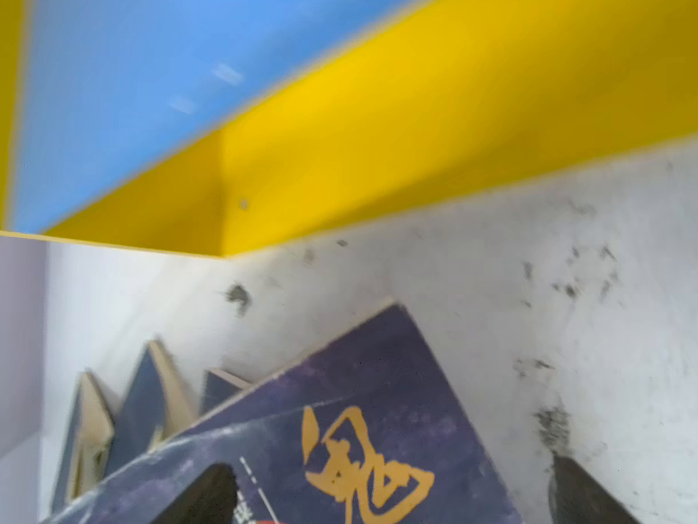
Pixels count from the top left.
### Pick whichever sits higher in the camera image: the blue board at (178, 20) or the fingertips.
the blue board at (178, 20)

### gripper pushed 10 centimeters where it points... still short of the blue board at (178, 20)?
no

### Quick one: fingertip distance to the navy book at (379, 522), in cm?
3.3 centimeters

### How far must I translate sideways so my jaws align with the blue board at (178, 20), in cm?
6.0 centimeters left

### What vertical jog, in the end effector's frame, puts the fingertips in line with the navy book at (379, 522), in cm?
3.2 centimeters down

